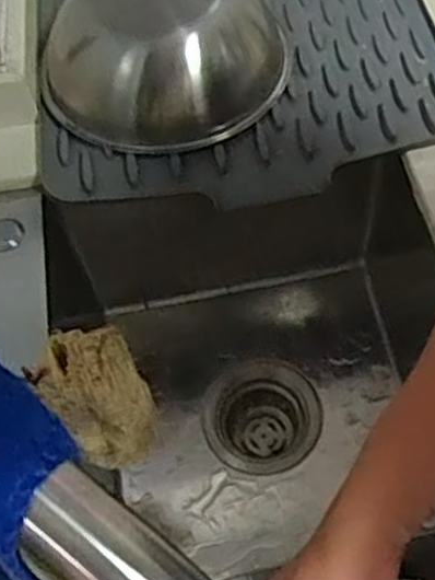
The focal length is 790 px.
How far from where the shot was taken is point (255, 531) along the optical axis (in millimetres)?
685

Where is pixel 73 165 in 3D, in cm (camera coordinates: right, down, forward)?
(-11.5, -10.0, 63.8)

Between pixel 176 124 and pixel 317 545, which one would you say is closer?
pixel 317 545

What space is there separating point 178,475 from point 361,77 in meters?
0.387

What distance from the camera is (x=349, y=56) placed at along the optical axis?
27.22 inches

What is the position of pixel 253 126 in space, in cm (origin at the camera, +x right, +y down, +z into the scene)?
(2.9, -13.5, 64.7)

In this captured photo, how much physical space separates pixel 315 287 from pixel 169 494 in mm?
249

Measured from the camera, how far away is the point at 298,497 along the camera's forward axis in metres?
0.693

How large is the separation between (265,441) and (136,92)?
353mm

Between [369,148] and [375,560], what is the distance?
33.3 cm

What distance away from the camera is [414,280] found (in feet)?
2.686

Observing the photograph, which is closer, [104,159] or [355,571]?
[355,571]

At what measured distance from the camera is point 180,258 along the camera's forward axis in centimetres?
76.1

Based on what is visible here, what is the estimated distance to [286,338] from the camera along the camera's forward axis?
0.808m

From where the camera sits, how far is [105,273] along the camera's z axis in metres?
0.746

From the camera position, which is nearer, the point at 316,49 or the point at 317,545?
the point at 317,545

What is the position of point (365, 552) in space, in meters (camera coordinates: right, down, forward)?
(0.076, 0.134, 0.411)

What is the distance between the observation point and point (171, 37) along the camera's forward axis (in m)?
0.605

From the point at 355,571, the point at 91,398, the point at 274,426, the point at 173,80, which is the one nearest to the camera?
the point at 355,571

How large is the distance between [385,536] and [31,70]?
0.577m

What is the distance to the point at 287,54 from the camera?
2.291 ft

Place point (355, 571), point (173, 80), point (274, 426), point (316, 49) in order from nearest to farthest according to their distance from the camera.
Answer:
point (355, 571), point (173, 80), point (316, 49), point (274, 426)

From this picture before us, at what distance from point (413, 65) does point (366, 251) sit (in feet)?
0.656
